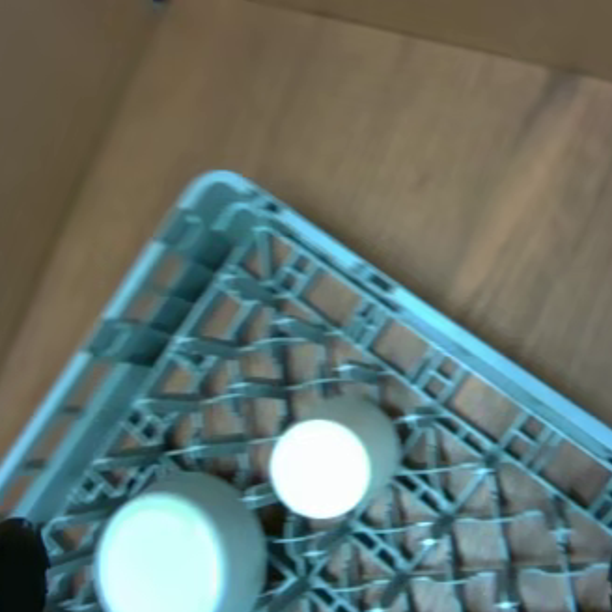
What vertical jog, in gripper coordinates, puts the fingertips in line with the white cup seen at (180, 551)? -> Move 8.9 in down.
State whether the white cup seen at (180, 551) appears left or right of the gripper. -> My answer: left.
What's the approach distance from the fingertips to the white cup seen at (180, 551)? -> Around 9.0 in forward.
